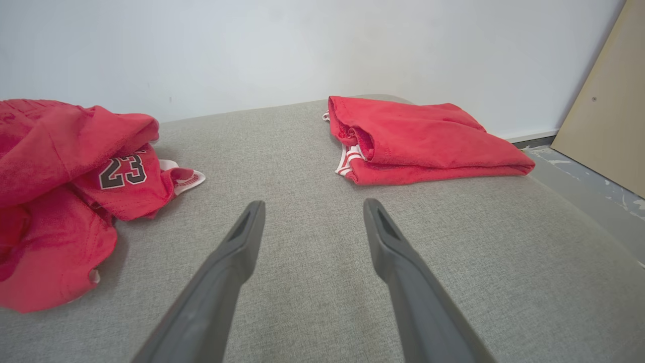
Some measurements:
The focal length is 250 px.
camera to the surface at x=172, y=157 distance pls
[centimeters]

29.8 cm.

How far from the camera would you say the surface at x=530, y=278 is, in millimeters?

181 mm.

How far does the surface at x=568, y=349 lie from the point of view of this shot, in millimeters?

146 mm.

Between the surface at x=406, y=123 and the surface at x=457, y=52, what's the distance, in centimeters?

55.8 cm.

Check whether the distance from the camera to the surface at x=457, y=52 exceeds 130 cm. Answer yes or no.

No.

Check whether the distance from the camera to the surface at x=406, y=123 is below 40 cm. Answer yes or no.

Yes.

